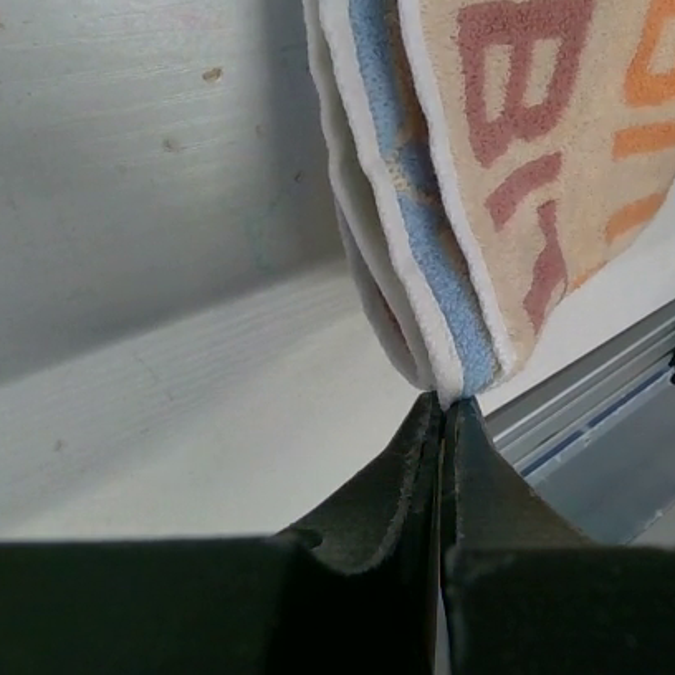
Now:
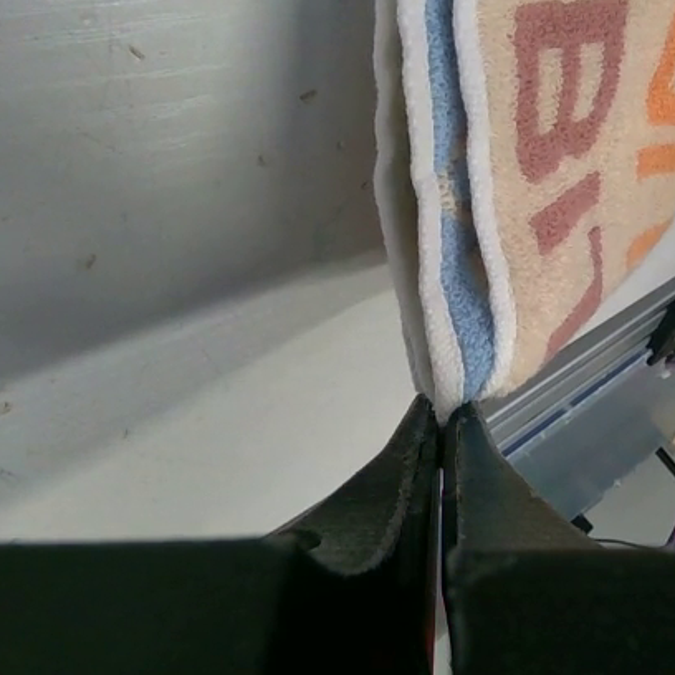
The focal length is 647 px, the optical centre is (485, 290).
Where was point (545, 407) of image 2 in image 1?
[559, 428]
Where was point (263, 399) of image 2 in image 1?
[218, 411]
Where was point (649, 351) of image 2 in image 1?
[672, 369]
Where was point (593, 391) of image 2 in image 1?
[612, 411]
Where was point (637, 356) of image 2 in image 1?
[659, 374]
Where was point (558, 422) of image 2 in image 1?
[575, 445]
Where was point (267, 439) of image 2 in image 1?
[230, 455]
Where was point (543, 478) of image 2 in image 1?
[569, 506]
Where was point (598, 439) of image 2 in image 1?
[627, 464]
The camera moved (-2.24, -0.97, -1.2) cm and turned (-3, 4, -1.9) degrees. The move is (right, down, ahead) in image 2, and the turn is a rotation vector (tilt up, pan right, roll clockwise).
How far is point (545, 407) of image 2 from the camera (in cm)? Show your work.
Match in image 1: (559, 428)
Lens distortion: small
Without the rotation = (559, 428) rotated by (3, -4, 1.9) degrees = (509, 394)
Disparity in x = 509 - 545 = -36 px
Pixels from centre = 509 - 485 = 24 px
Depth = (focal length · move right - pixels from centre · move ahead) / disparity = (647 · (-2.24) - 24 · (-1.2)) / (-36) = (-1449.28 - (-28.8)) / (-36) = -1420.48 / (-36) = 39.5 cm
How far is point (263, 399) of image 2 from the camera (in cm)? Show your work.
Match in image 1: (218, 411)
Lens distortion: small
Without the rotation = (218, 411) rotated by (3, -4, 1.9) degrees = (162, 370)
Disparity in x = 162 - 263 = -101 px
Pixels from centre = 162 - 485 = -323 px
Depth = (focal length · move right - pixels from centre · move ahead) / disparity = (647 · (-2.24) - (-323) · (-1.2)) / (-101) = (-1449.28 - 387.6) / (-101) = -1836.88 / (-101) = 18.2 cm
